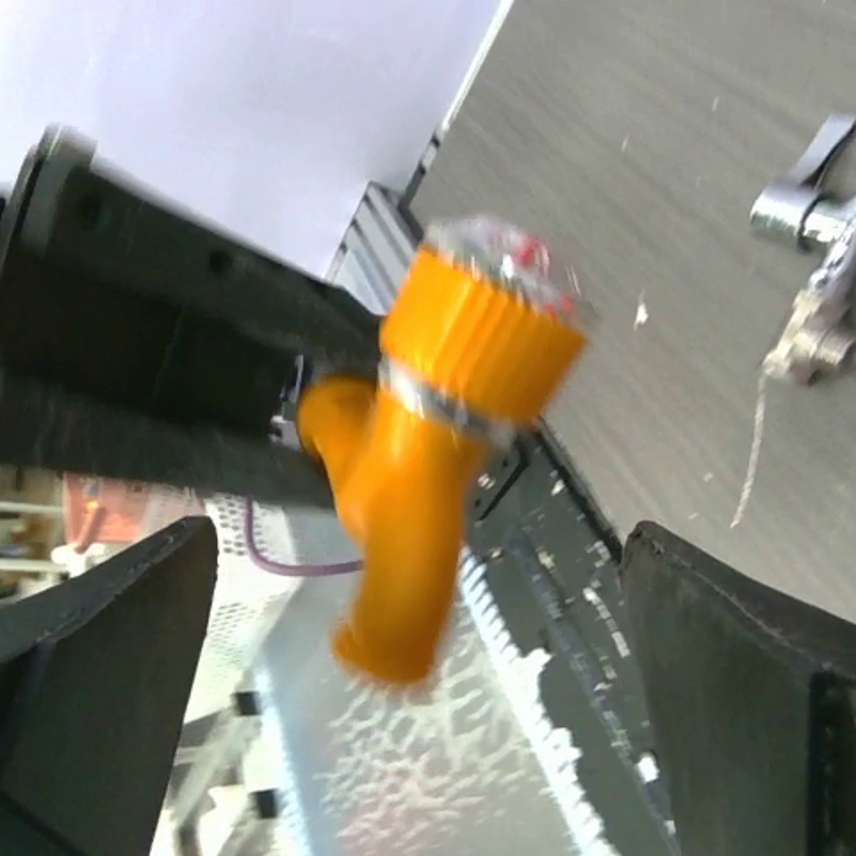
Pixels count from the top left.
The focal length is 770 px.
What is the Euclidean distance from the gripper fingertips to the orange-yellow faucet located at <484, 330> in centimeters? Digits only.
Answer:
4.1
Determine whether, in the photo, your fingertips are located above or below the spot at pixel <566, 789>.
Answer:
above
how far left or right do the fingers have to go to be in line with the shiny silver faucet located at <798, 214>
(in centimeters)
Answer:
right by 17.9
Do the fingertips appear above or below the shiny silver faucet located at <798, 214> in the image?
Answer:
below
